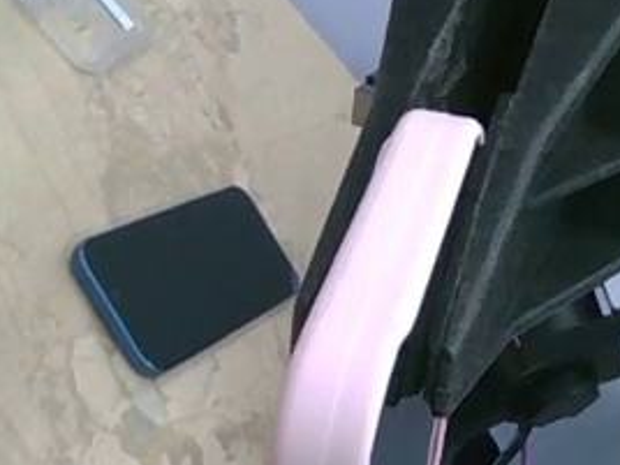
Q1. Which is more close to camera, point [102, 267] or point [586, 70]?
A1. point [586, 70]

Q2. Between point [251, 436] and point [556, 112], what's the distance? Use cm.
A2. 36.1 centimetres

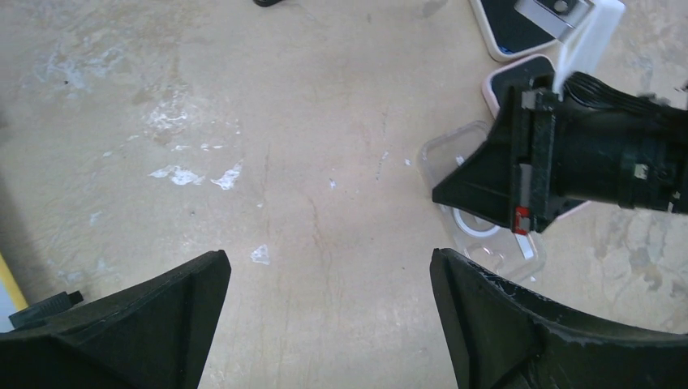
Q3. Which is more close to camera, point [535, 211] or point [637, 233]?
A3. point [535, 211]

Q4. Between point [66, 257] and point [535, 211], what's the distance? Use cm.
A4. 34.3 centimetres

